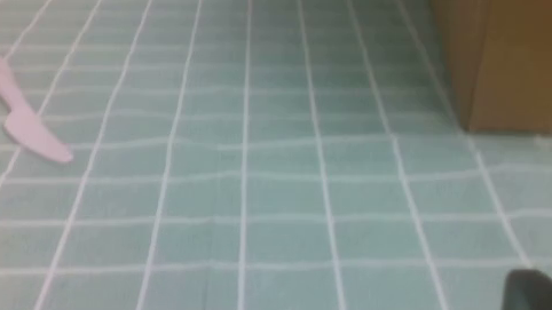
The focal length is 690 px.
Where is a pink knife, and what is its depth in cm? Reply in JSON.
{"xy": [20, 122], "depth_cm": 46.6}
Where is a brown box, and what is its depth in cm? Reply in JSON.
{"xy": [547, 7], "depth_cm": 39.8}
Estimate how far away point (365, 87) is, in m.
0.509
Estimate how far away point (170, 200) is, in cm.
39.3
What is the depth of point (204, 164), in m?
0.425
